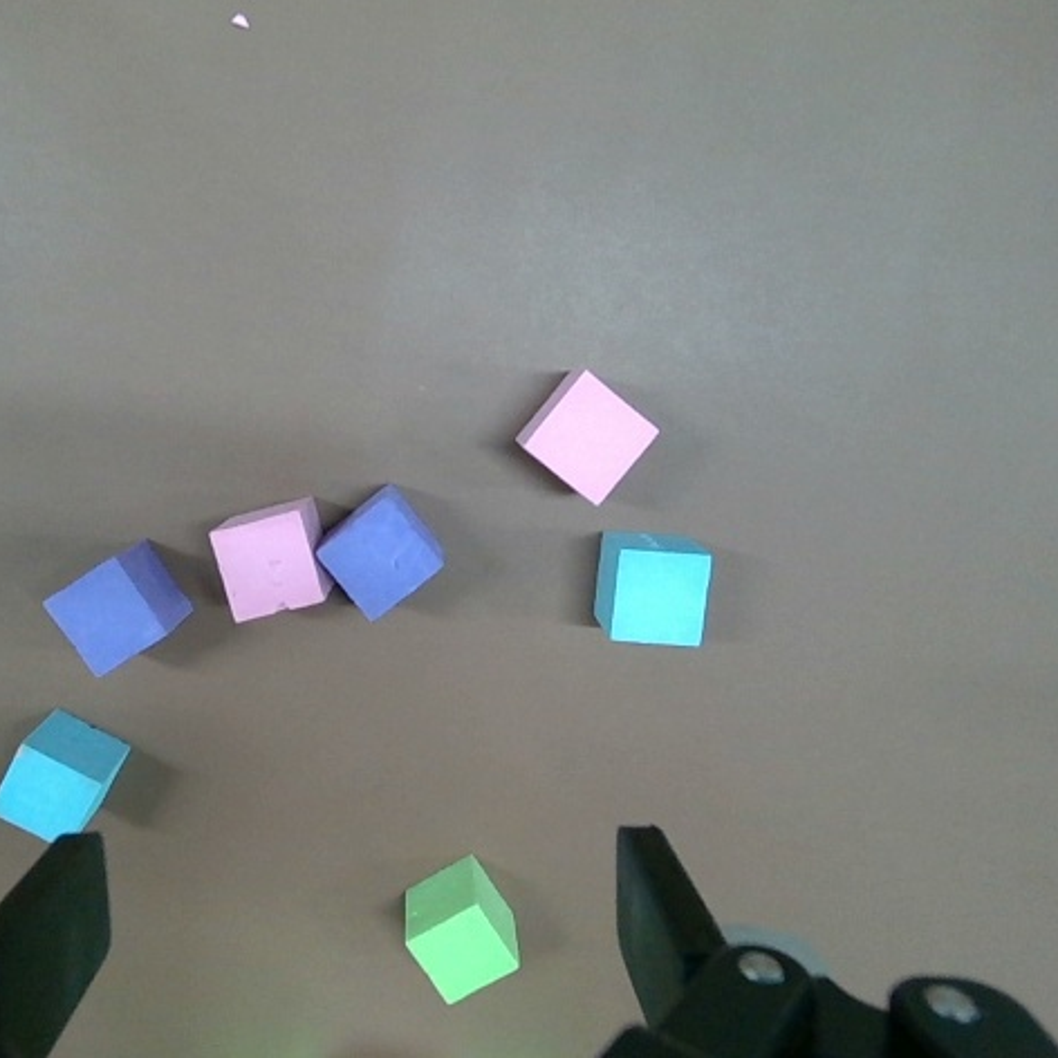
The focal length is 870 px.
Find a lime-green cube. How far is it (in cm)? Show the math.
Location: (462, 929)
Edges: (414, 957), (507, 904)
Apparent size = sqrt((507 - 414)^2 + (957 - 904)^2) = 107 px
Physical size: about 7.8 cm
Depth = focal length * physical size / apparent size = 870 * 7.8 / 107 = 63.4 cm
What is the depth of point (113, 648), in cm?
56.3
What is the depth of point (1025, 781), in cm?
62.8
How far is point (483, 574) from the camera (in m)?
0.609
